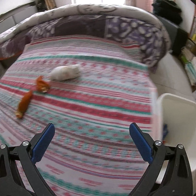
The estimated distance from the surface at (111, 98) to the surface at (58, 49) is 277 mm.
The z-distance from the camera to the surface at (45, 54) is 282 mm.
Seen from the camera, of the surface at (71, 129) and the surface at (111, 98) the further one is the surface at (111, 98).
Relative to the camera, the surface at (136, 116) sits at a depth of 173 mm.
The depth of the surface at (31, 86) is 219 mm.
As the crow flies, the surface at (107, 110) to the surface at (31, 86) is 221 mm.
